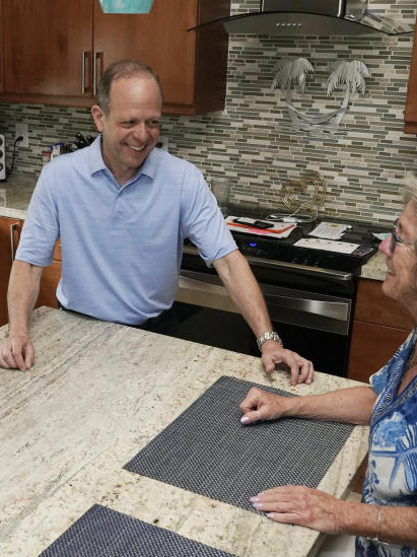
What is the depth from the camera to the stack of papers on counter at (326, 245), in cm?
281.6
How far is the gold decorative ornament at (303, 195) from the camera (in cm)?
328.3
